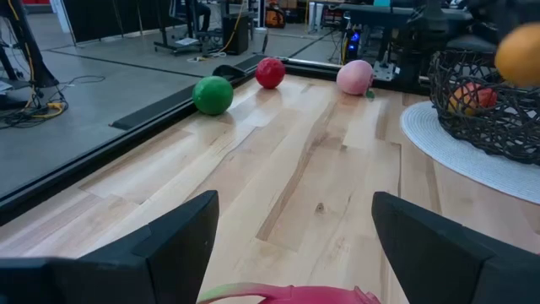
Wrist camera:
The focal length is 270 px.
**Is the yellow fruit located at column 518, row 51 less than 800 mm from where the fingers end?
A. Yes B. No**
A

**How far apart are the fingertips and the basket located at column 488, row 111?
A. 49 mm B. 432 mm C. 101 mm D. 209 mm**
B

